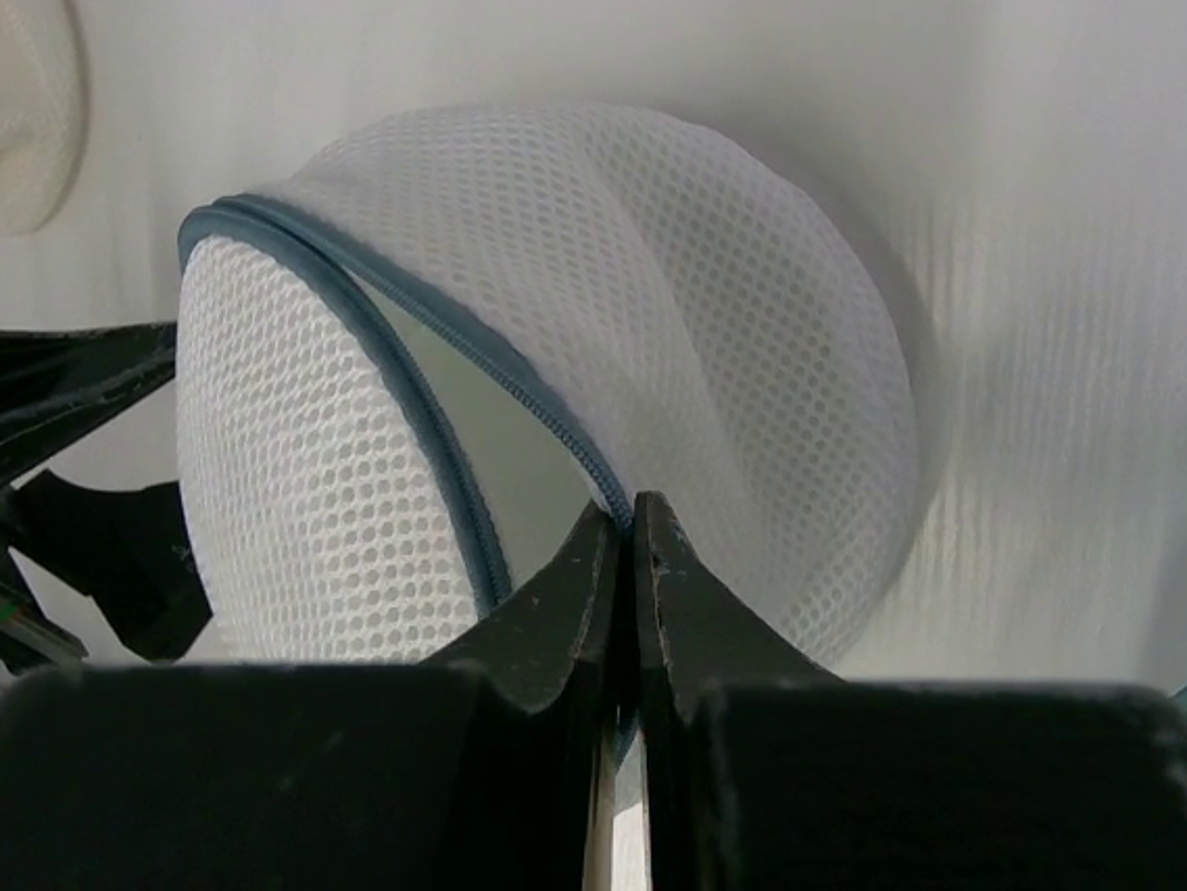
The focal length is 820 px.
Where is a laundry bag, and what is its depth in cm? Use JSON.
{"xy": [647, 286], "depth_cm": 15.5}
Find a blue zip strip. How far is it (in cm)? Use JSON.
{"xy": [487, 566], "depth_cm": 13.8}
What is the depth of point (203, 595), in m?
0.263
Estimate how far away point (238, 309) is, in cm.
16.2
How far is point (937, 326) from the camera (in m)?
0.214
